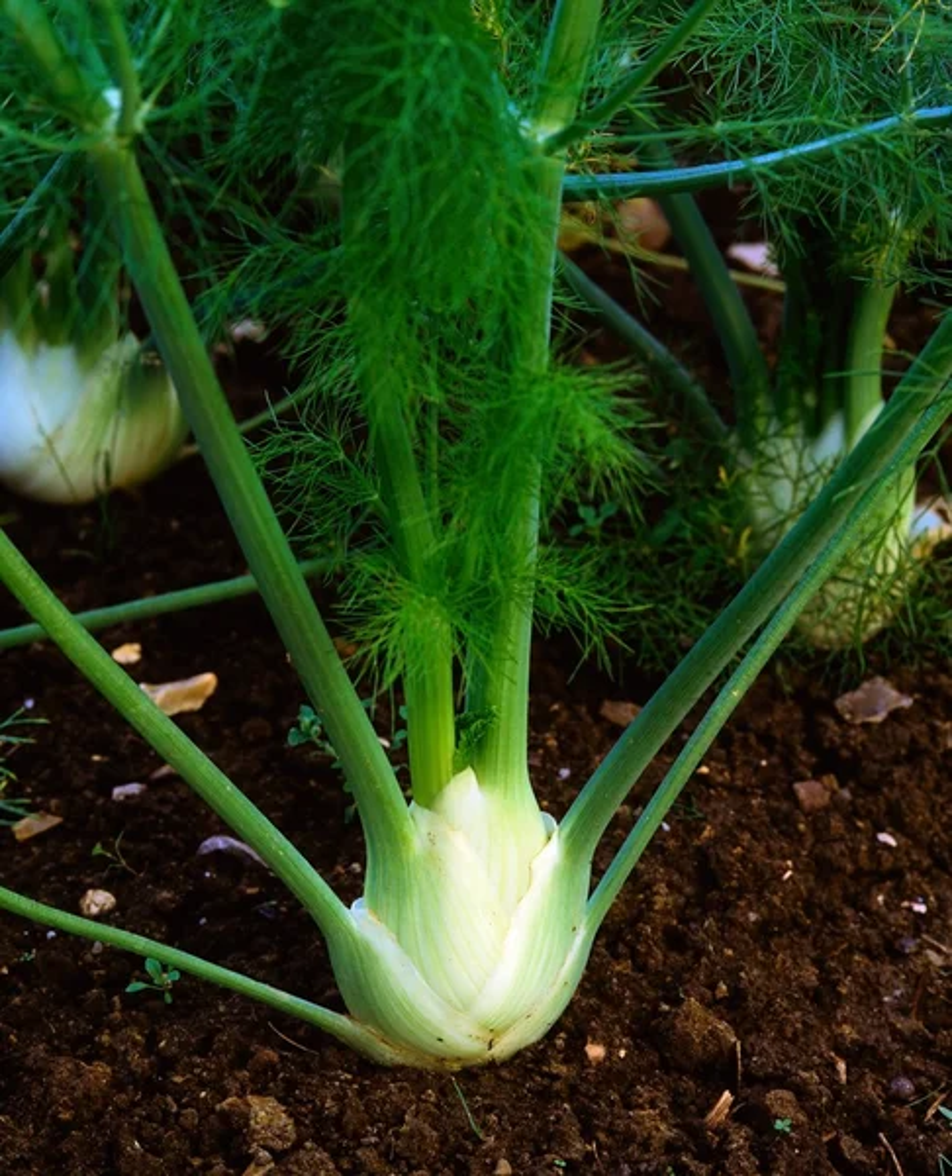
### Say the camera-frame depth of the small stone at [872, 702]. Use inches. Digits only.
45.2

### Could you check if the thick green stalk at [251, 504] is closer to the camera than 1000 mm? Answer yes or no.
yes

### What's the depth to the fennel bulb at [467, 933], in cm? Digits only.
88.1

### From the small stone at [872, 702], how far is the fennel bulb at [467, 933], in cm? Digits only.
32.9

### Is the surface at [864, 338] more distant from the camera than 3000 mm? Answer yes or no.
no

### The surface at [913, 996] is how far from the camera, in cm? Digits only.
97.8

